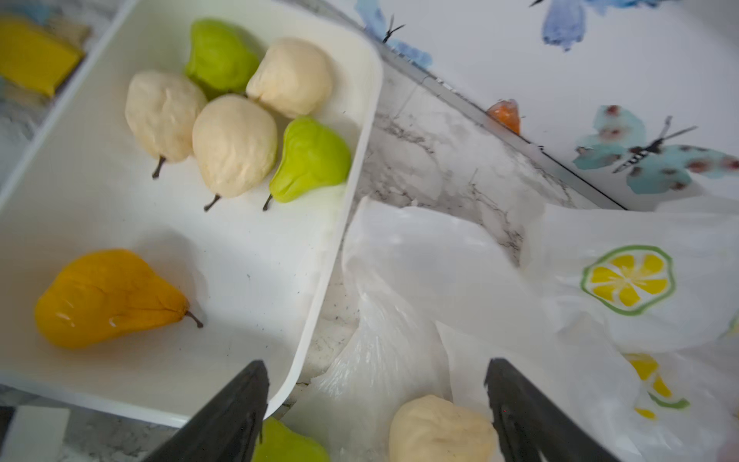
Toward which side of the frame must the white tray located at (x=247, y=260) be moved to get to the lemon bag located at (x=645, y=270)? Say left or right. right
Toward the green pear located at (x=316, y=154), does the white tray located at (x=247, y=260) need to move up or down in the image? up
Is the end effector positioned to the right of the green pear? yes
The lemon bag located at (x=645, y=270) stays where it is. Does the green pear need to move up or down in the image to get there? down
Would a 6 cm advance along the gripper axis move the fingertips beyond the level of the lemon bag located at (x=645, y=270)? no
